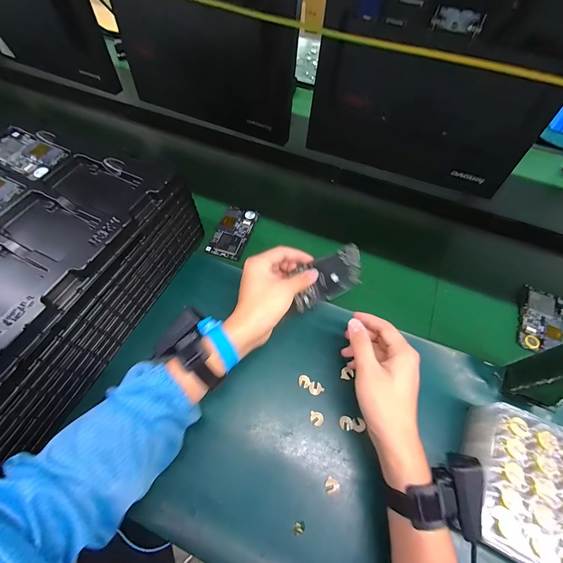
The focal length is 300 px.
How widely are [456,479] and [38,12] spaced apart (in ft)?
3.567

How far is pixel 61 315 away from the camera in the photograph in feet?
1.113

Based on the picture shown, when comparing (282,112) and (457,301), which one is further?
(282,112)

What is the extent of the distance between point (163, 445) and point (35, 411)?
16.4 cm

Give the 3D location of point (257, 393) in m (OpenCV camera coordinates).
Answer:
(-0.034, 0.157, 0.416)

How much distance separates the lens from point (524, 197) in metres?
0.751

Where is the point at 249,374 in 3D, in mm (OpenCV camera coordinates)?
(-46, 133, 424)

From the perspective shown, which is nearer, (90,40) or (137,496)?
(137,496)

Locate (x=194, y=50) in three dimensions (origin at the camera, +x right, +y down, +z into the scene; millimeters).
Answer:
(-166, -443, 568)

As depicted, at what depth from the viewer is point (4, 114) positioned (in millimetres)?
814

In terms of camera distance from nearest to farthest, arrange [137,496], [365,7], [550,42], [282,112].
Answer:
[137,496], [550,42], [365,7], [282,112]

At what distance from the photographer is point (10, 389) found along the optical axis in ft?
1.018

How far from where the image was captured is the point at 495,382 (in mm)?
422

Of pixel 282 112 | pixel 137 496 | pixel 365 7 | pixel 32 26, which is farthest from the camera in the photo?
pixel 32 26

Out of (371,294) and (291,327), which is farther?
(371,294)

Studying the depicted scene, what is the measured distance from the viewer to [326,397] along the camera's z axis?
16.47 inches

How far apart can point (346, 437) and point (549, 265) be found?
1.523 ft

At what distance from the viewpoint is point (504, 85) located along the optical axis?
1.455 ft

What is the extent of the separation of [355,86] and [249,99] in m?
0.209

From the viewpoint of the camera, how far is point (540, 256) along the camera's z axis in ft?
1.675

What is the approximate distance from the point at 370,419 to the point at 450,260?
40.2 centimetres

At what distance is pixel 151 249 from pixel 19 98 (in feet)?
2.576

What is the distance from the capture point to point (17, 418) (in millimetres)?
330
